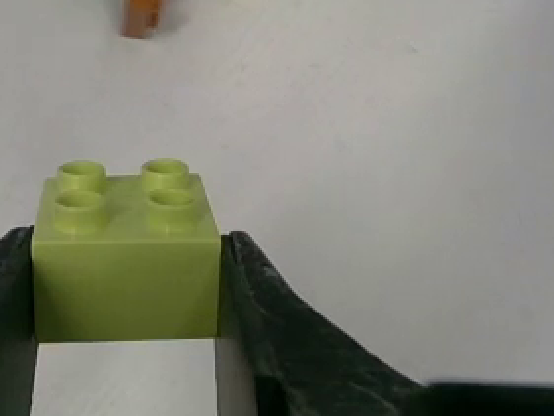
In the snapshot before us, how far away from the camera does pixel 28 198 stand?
282mm

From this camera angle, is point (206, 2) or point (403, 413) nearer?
point (403, 413)

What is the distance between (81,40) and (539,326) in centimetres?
21.3

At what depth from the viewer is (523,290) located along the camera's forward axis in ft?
1.07

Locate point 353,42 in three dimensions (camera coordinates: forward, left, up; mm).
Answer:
(324, -31, 69)

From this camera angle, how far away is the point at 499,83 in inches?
13.31

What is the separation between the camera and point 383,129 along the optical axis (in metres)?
0.32

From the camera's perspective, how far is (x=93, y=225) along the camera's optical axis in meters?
0.13

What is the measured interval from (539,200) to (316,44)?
0.363ft

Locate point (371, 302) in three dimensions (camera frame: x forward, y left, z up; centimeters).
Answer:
(31.0, -3.5, -3.6)

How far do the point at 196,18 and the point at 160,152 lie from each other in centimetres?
5.8

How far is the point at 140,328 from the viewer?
0.13 metres

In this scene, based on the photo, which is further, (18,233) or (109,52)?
(109,52)

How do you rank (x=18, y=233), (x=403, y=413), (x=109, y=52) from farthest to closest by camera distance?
1. (x=109, y=52)
2. (x=18, y=233)
3. (x=403, y=413)

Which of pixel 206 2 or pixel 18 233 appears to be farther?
pixel 206 2

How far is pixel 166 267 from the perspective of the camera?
125 millimetres

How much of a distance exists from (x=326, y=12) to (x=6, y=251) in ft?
0.74

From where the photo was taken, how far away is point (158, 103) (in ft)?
0.98

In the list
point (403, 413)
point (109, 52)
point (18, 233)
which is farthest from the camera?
point (109, 52)

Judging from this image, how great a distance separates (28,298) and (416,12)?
25.2 cm

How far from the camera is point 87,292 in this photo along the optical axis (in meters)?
0.12

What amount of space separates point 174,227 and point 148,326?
0.056 ft

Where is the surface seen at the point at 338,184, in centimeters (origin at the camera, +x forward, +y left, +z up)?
(31.4, -2.3, 1.0)
